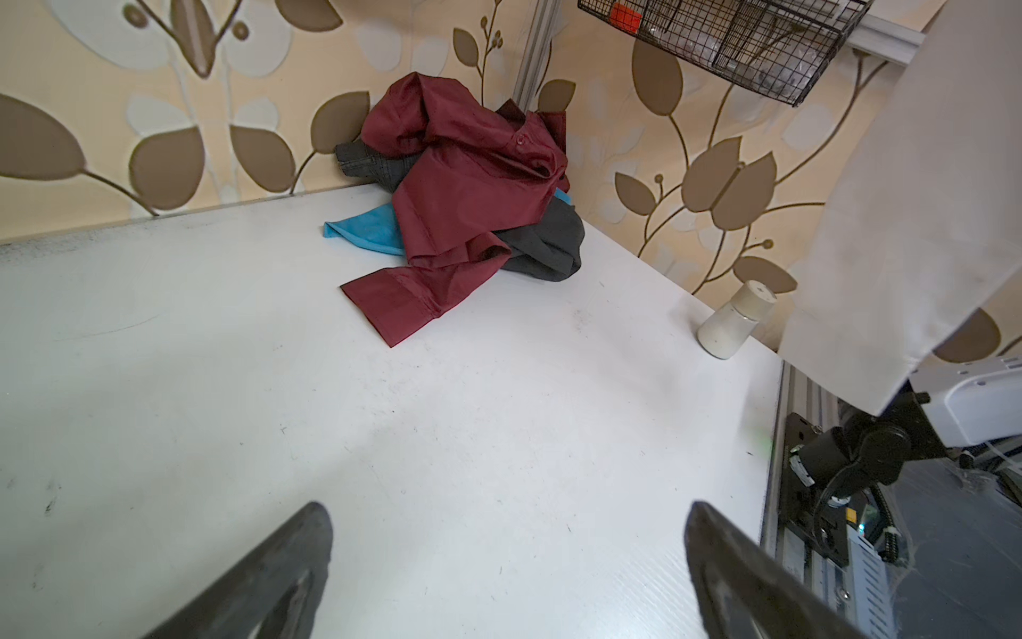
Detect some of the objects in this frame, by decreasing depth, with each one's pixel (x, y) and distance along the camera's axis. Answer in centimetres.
- maroon shirt: [480, 171], 55.6 cm
- white salt shaker: [723, 333], 54.8 cm
- dark gray cloth: [549, 249], 52.7 cm
- blue cloth: [377, 229], 50.4 cm
- black wire basket: [778, 50], 50.3 cm

